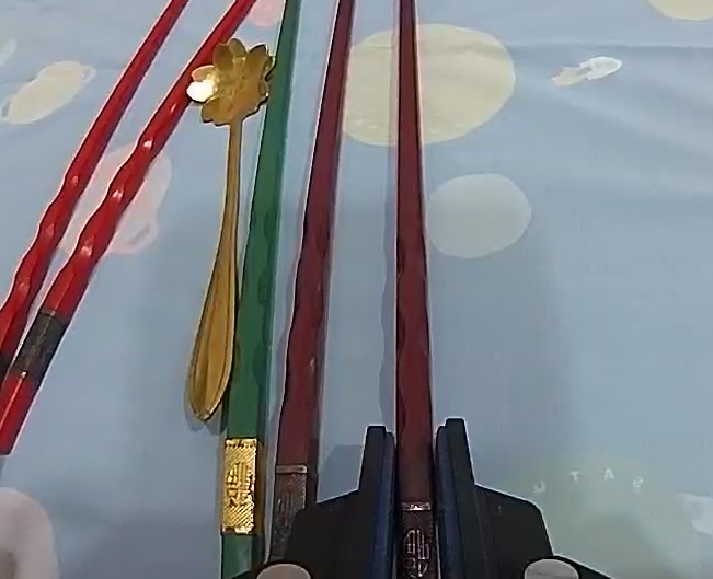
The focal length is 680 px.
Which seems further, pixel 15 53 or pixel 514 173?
pixel 15 53

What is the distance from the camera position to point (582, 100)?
0.543ft

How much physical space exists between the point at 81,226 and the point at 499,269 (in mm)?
122

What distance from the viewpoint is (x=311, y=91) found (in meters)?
0.19

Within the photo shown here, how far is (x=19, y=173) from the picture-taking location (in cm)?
21.3

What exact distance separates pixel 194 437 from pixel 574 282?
0.292ft

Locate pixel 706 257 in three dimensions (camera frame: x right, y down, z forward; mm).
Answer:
(76, -7, 134)

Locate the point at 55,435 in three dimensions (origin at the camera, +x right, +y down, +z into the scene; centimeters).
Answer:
(-7.5, 3.6, 15.4)

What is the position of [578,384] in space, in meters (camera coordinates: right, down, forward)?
(0.044, 0.019, 0.128)

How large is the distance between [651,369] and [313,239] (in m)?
0.08

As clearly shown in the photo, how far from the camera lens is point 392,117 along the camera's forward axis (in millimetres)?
179

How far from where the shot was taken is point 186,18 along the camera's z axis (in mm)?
235

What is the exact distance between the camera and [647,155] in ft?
0.50

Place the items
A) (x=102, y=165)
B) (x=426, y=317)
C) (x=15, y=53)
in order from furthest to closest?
(x=15, y=53), (x=102, y=165), (x=426, y=317)

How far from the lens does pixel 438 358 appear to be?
13.9 centimetres

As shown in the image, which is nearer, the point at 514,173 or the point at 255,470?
the point at 255,470

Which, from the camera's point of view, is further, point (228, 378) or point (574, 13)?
point (574, 13)

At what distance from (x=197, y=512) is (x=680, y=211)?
0.12 m

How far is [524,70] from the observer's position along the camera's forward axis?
0.18 meters

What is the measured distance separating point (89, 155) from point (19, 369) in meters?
0.07

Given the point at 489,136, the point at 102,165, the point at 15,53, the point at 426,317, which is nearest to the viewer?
the point at 426,317

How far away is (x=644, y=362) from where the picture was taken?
0.415ft

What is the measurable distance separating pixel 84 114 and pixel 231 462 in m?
0.15
